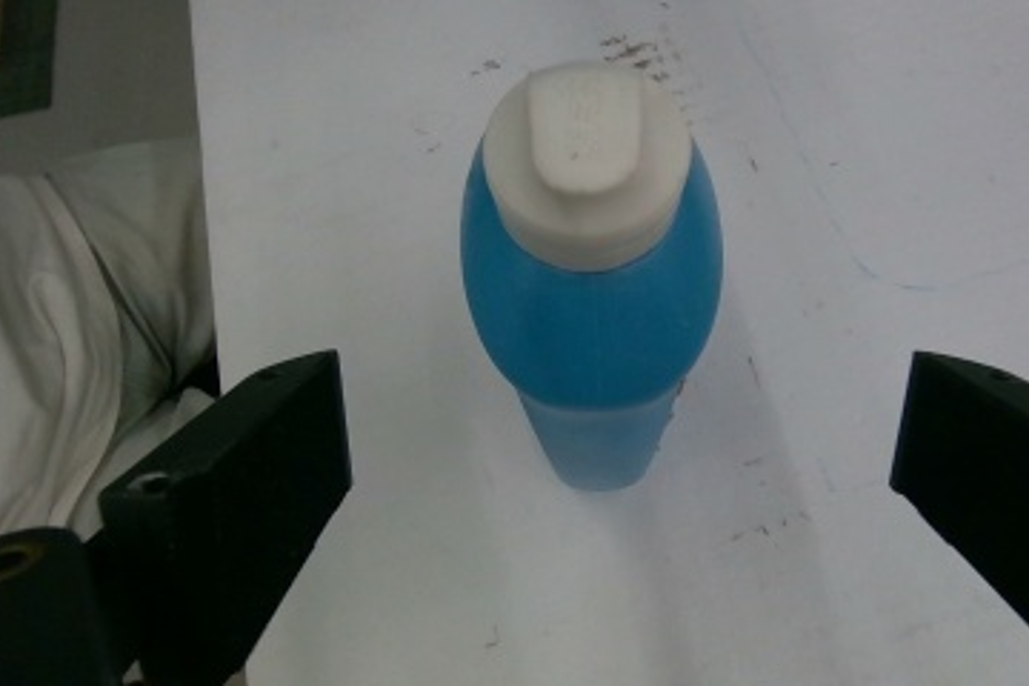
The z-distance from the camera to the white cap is 9cm.
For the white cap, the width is 3cm.
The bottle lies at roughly 9cm from the camera.
